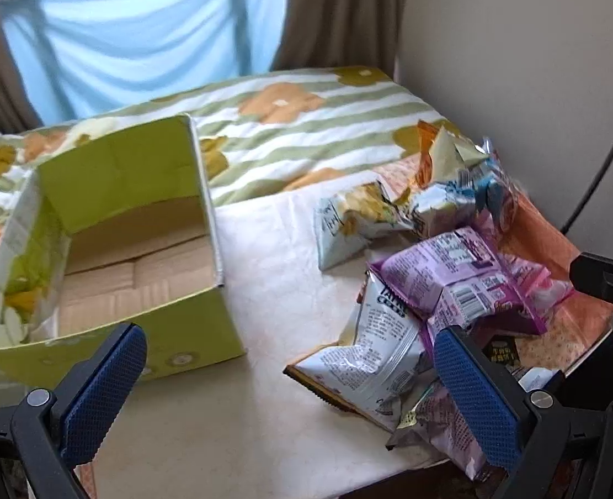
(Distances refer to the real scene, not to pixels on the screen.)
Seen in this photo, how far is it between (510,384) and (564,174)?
1007 mm

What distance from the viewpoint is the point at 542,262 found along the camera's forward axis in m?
0.394

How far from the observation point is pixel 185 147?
1.442 feet

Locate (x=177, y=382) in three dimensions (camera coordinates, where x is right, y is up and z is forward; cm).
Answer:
(-13.5, -14.3, 32.3)

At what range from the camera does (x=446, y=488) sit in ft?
0.739

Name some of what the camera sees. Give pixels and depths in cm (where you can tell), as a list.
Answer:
- white table (236, 432): 28.6 cm
- silver-white bag (363, 351)
- purple bag (452, 279): 26.6 cm

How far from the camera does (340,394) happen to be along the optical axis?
25.7 centimetres

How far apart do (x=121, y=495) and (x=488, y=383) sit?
340mm

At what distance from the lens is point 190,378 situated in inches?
12.86

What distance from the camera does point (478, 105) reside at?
40.51 inches

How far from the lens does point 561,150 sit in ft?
2.456

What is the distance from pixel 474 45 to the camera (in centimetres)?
91.9

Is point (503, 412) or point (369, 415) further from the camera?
point (369, 415)

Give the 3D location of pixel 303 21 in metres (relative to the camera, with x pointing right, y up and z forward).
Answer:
(-0.002, 0.914, 1.150)

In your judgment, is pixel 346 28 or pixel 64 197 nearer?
pixel 64 197

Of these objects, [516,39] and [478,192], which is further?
[516,39]

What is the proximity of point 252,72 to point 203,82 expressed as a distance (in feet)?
0.770

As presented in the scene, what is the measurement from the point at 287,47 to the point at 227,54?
0.309 m
